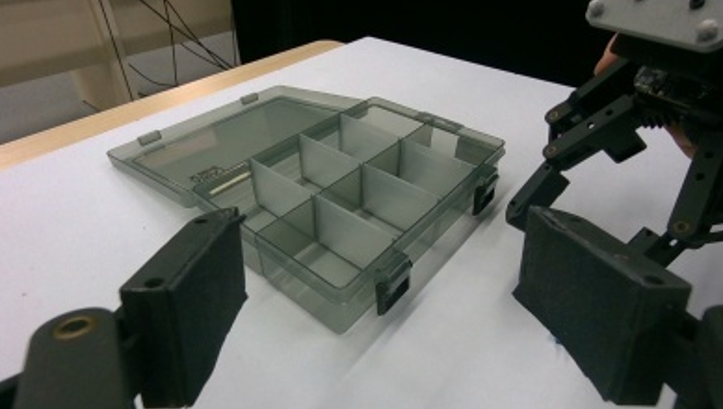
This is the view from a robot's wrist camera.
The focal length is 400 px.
**Question:** Give the 3D distance separating the spot at pixel (290, 244) and the spot at pixel (644, 0). Give it in inches.
**Answer:** 8.3 inches

**Question:** Which lies at a shorter distance from the camera: the spot at pixel (430, 350) or the spot at pixel (644, 382)?
**Answer:** The spot at pixel (644, 382)

**Question:** What is the Euclidean distance between the spot at pixel (430, 350) and the spot at pixel (359, 385), in inches?
**Answer:** 1.7 inches

**Question:** Answer this for the image: the spot at pixel (266, 268) closer to the camera than the spot at pixel (644, 0)? Answer yes or no.
**Answer:** No

**Question:** Is the spot at pixel (290, 244) or the spot at pixel (707, 88) the nearer one?
**Answer:** The spot at pixel (707, 88)

**Question:** Estimate how far from the lens the spot at pixel (359, 385) is. Give it in inches.
**Answer:** 7.9 inches

**Question:** What's the straight distance from the spot at pixel (644, 382) over to the spot at pixel (707, 88), in inches?
**Answer:** 6.4 inches

